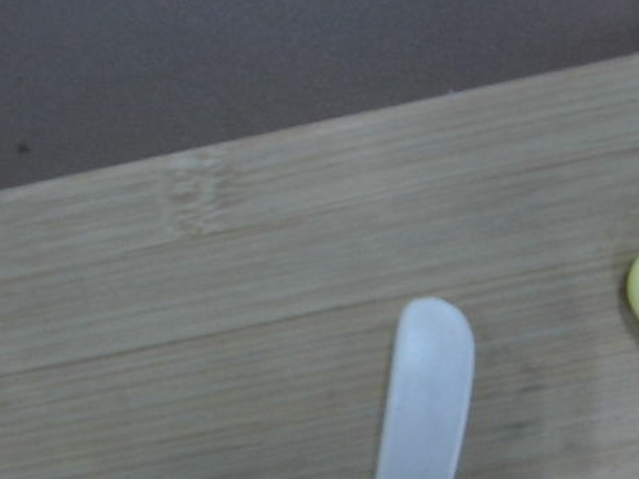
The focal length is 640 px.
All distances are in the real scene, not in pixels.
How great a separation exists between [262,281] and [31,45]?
8.1 centimetres

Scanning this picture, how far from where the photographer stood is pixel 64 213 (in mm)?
142

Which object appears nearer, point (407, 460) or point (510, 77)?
point (407, 460)

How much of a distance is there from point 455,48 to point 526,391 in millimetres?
83

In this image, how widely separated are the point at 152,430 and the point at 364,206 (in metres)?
0.071

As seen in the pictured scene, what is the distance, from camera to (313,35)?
0.508 feet

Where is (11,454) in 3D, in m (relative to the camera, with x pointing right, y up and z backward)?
(-0.072, -0.050, -0.148)

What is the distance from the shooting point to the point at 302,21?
0.154 meters

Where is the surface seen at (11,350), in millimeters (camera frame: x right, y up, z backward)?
(-70, -25, -145)

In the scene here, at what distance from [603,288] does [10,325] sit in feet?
0.441

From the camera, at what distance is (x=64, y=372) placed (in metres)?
0.146

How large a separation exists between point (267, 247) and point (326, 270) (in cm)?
1.4

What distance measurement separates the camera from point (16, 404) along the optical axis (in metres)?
0.147

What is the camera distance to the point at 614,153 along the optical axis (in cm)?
14.5

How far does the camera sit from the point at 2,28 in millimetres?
152

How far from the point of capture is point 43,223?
142 mm

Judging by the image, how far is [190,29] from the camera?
0.504 ft

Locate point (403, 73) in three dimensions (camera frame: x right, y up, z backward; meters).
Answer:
(0.020, 0.040, -0.157)

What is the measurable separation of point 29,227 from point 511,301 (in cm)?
11.0

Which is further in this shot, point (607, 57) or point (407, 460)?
point (607, 57)
